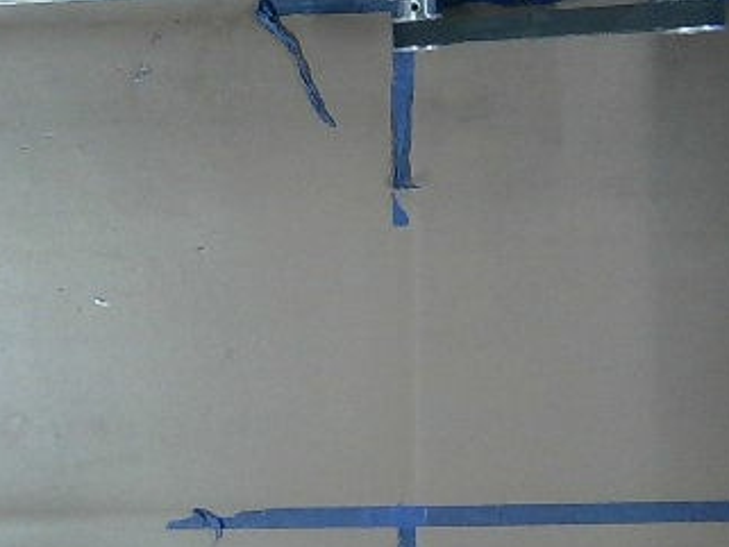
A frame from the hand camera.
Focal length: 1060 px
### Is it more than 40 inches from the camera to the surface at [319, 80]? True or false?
false

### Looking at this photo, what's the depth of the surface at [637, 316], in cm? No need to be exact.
approx. 50 centimetres

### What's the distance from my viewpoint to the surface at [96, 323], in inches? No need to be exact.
approx. 19 inches

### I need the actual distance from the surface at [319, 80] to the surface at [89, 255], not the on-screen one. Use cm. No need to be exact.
approx. 13 centimetres

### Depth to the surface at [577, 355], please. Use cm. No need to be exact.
approx. 50 centimetres

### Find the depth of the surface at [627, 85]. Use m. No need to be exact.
approx. 0.48 metres

